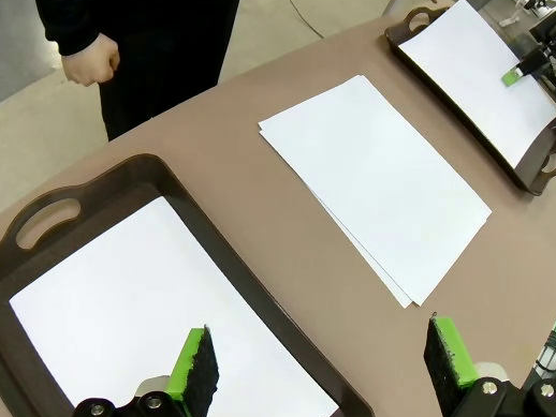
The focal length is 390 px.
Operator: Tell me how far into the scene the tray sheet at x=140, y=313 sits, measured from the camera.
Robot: About 363 mm
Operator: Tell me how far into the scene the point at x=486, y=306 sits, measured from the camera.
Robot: About 463 mm
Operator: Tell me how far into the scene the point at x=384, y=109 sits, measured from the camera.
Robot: About 558 mm
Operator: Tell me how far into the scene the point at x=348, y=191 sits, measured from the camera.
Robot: About 482 mm
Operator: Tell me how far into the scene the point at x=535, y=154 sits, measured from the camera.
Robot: About 611 mm
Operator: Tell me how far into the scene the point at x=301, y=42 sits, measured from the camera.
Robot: About 1875 mm
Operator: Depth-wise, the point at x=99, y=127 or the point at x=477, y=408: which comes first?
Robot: The point at x=477, y=408
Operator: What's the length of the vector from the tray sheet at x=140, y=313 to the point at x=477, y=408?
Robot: About 347 mm
